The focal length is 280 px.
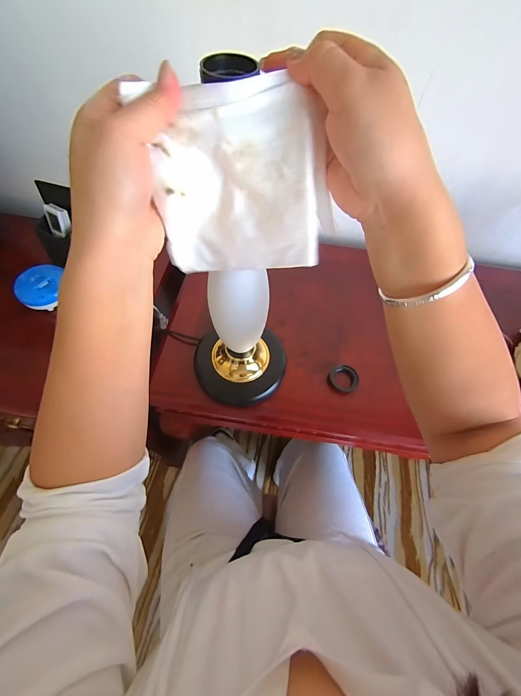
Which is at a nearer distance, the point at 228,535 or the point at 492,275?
the point at 228,535

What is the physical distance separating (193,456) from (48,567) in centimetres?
50.7

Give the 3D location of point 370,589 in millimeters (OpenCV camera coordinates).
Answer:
(92, 202, 232)

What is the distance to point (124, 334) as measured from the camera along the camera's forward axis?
0.210m

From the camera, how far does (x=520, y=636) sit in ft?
0.592

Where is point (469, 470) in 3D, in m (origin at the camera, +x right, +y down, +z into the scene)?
(0.176, 0.102, 0.233)

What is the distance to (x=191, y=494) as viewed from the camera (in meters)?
0.612

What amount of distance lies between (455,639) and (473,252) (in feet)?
2.828

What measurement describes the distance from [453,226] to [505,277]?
713 mm

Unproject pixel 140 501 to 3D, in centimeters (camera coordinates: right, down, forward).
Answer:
(-11.5, 14.7, 26.6)

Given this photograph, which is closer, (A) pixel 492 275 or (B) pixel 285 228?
(B) pixel 285 228

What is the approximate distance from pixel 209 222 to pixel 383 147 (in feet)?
0.426

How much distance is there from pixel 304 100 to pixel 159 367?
47.1 centimetres

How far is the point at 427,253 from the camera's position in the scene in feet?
0.620

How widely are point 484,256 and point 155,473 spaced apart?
1307 mm

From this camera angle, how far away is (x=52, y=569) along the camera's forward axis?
0.186m

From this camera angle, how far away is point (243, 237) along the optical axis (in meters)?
0.217

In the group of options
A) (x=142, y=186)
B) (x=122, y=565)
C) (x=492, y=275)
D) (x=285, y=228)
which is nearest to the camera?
(x=142, y=186)

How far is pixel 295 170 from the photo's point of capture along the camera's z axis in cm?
18.6

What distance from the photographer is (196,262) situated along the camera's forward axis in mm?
244

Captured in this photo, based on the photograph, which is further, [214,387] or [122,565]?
[214,387]

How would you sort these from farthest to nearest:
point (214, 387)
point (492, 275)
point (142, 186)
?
point (492, 275) → point (214, 387) → point (142, 186)

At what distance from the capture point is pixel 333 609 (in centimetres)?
21.5
